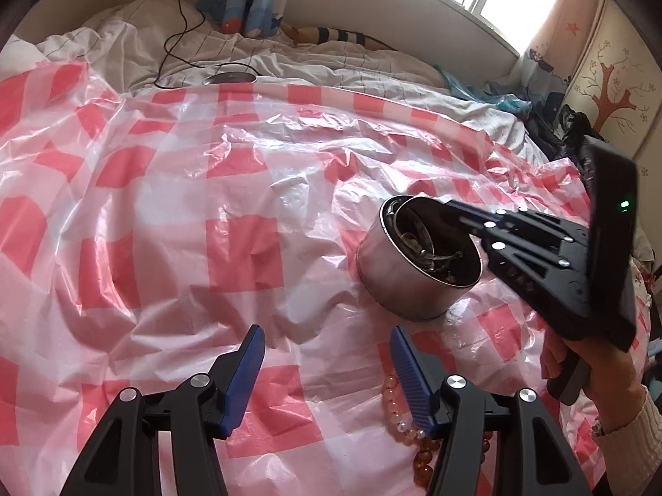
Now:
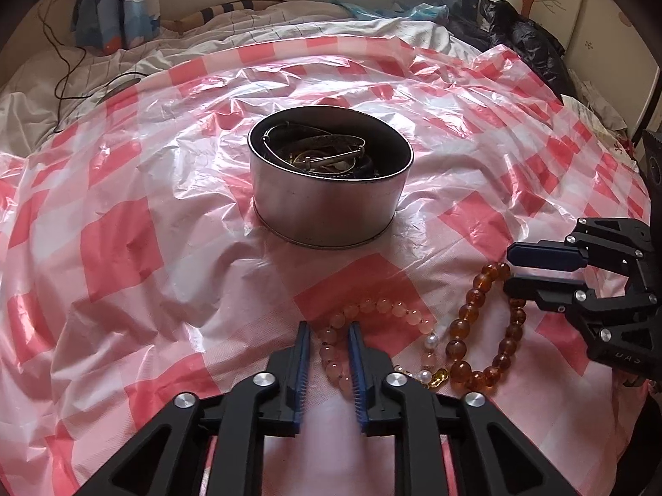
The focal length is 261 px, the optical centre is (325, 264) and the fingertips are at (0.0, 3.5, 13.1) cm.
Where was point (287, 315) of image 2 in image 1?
[370, 356]
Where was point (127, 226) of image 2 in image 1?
[255, 237]
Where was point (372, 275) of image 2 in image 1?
[428, 345]
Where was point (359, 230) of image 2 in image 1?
[428, 312]
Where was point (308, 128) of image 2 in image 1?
[414, 215]
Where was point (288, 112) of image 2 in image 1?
[410, 201]
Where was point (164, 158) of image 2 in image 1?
[295, 189]
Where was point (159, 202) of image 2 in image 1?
[288, 230]
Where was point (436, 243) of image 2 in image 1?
[471, 337]
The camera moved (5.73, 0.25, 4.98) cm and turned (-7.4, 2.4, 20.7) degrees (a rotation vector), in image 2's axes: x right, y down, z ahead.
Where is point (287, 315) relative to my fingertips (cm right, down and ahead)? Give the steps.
Same point in image 1: (370, 356)
Lens distortion: too large to triangulate
Depth by eye ≈ 12.2 cm
Right of the camera = (x - centre x) × depth / focal length = (287 - 325) × 12.2 / 261 = -1.8 cm
Down from the camera = (y - centre y) × depth / focal length = (315 - 264) × 12.2 / 261 = 2.4 cm
Offset = (right, down, depth) - fingertips = (-1.8, 2.4, 12.2) - (0.0, 3.5, 13.1) = (-1.8, -1.1, -0.9) cm
Would closing now pinch that exact spot? maybe
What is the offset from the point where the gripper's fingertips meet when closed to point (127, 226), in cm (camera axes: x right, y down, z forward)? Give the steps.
Same point in image 1: (255, 237)
Lens distortion: too large to triangulate
Depth by eye ≈ 12.6 cm
Right of the camera ≈ -12.2 cm
Down from the camera ≈ -2.4 cm
Offset = (right, down, depth) - fingertips = (-12.2, -2.4, 12.6) - (0.0, 3.5, 13.1) = (-12.2, -5.9, -0.5) cm
Would closing now pinch that exact spot? no
